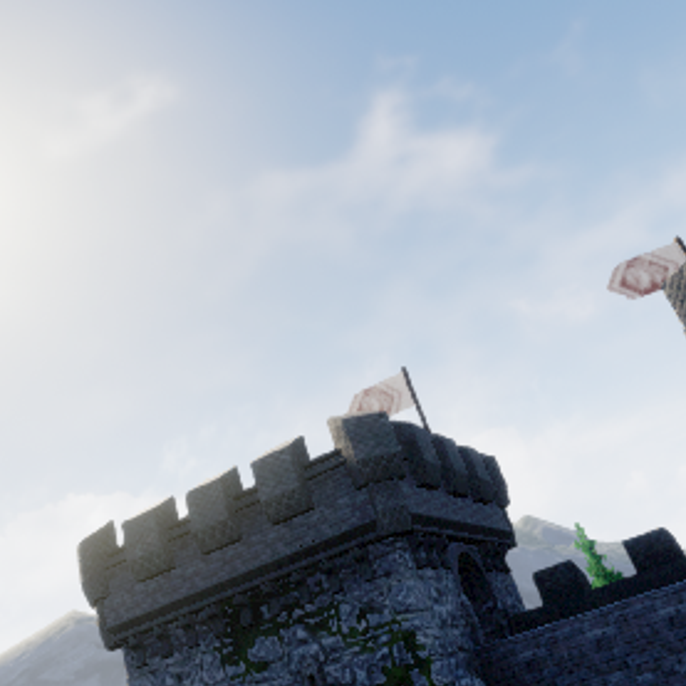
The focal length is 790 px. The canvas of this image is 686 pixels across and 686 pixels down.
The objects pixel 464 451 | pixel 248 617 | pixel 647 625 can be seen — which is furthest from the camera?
pixel 464 451

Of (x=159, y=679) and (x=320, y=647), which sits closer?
(x=320, y=647)

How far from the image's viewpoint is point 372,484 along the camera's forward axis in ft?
74.7

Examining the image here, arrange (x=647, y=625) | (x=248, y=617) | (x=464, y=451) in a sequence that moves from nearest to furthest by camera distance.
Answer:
(x=647, y=625), (x=248, y=617), (x=464, y=451)

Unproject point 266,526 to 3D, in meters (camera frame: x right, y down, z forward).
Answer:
(-2.48, 5.12, 24.01)

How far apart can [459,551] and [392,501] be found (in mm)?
5049

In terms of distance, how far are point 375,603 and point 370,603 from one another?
0.45ft

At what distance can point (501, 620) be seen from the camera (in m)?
27.6

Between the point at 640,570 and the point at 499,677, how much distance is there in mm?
6014

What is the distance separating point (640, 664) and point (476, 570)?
626cm

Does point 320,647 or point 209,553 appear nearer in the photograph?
point 320,647

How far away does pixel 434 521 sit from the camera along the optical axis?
24761 millimetres

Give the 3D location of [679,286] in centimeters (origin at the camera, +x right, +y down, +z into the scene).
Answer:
(789, -157, 2058)

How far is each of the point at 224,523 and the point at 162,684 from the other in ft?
17.1

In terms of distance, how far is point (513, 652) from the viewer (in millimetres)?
23744

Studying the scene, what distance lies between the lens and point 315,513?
2342 cm

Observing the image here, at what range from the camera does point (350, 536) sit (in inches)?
902

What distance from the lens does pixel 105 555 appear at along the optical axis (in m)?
26.3

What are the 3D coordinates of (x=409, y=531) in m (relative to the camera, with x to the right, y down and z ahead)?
(1.51, 4.83, 22.84)

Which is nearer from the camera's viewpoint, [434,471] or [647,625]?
[647,625]

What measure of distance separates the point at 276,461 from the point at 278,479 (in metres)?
0.49

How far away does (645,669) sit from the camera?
2240cm

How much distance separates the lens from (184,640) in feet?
81.8
